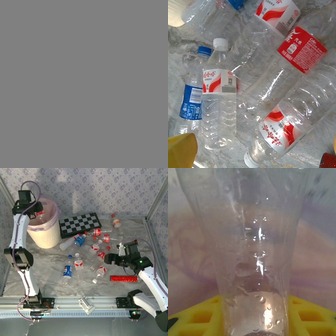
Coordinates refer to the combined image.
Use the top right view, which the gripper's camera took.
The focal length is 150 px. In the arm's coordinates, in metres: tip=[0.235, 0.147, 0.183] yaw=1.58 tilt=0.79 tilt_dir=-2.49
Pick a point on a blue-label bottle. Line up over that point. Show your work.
Blue-label bottle: pixel (190, 103)
Spot straight below the gripper: (312, 122)
Offset right in the picture ≈ -0.265 m
Offset up in the picture ≈ 0.035 m
Picture right, in the arm's axes = (cos(yaw), sin(yaw)) = (cos(1.58), sin(1.58)) = (-0.009, 1.000)
Picture up, in the arm's axes = (-sin(yaw), cos(yaw)) = (-1.000, -0.009)
Move = offset right · picture right + offset up · picture up = -0.265 · (-0.009, 1.000) + 0.035 · (-1.000, -0.009) = (-0.033, -0.265) m
Goal = tip + move = (0.235, 0.147) + (-0.033, -0.265) = (0.202, -0.118) m
Distance to move = √((-0.033)² + (-0.265)²) = 0.267 m
Lined up already (within 0.02 m)? 0.267 ≥ 0.02, so no
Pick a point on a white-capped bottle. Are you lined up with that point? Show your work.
White-capped bottle: pixel (219, 106)
Spot straight below the gripper: (312, 122)
Offset right in the picture ≈ -0.181 m
Offset up in the picture ≈ 0.025 m
Picture right, in the arm's axes = (cos(yaw), sin(yaw)) = (cos(1.58), sin(1.58)) = (-0.009, 1.000)
Picture up, in the arm's axes = (-sin(yaw), cos(yaw)) = (-1.000, -0.009)
Move = offset right · picture right + offset up · picture up = -0.181 · (-0.009, 1.000) + 0.025 · (-1.000, -0.009) = (-0.023, -0.181) m
Goal = tip + move = (0.235, 0.147) + (-0.023, -0.181) = (0.212, -0.034) m
Distance to move = √((-0.023)² + (-0.181)²) = 0.182 m
Lined up (within 0.02 m)? 0.182 ≥ 0.02, so no
